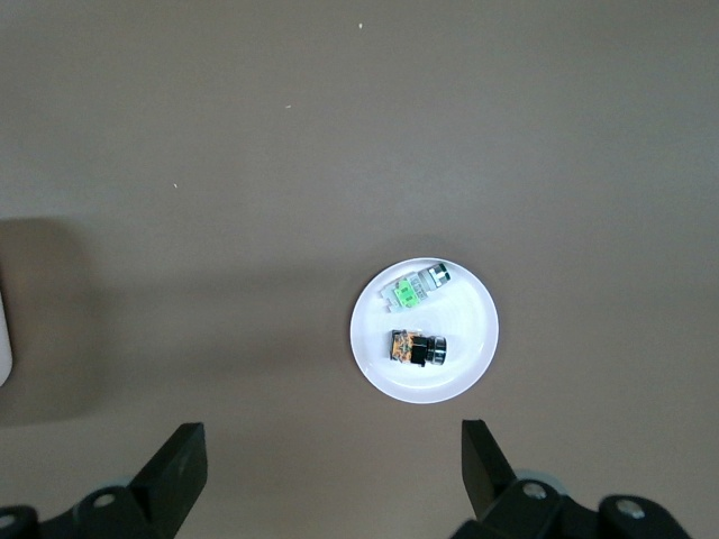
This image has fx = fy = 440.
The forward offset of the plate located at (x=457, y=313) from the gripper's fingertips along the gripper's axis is 38 cm.
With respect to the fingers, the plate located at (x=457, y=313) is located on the right.
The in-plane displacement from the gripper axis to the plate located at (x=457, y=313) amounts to 14 cm right and 4 cm down.
